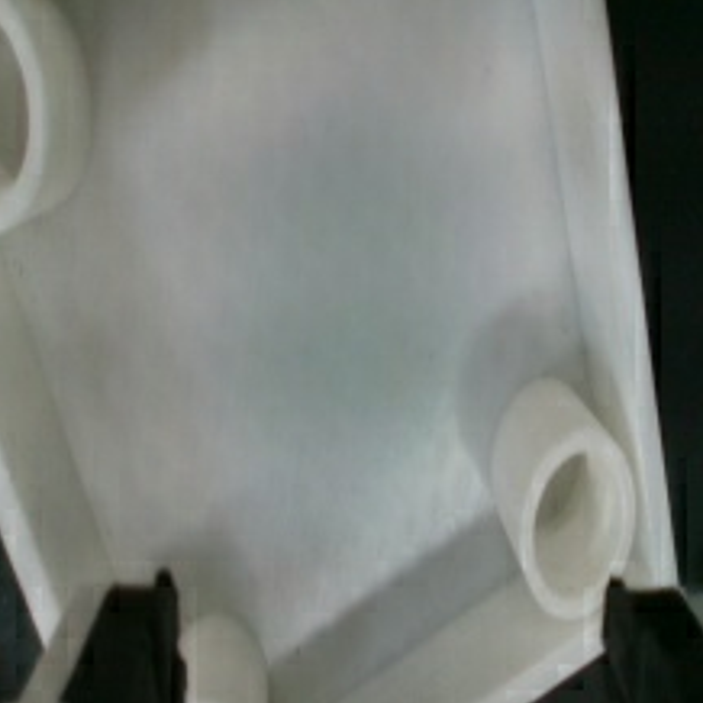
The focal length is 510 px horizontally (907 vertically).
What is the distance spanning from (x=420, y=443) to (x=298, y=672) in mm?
60

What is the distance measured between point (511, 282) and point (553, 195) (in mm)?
19

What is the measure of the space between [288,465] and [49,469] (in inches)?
2.58

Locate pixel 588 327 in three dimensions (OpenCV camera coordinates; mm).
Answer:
(73, -4, 156)

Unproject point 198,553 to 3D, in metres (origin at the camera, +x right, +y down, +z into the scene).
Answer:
(-0.048, 0.036, 0.161)

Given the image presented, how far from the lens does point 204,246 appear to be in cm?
14.6

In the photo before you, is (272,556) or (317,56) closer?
(317,56)

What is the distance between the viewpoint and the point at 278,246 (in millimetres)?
148

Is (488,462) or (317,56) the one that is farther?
(488,462)

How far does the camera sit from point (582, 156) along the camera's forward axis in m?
0.140

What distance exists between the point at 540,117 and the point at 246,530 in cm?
11.4

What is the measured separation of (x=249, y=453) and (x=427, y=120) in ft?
0.254

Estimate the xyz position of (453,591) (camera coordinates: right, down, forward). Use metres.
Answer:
(0.034, 0.045, 0.170)

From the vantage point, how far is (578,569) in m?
0.152

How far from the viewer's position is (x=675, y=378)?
16.8 centimetres

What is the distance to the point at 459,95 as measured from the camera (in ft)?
0.479

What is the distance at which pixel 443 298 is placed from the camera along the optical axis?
155 mm

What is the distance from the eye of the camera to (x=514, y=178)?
5.95 inches

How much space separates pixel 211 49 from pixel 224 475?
0.070 m

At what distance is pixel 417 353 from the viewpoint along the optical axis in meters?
0.157
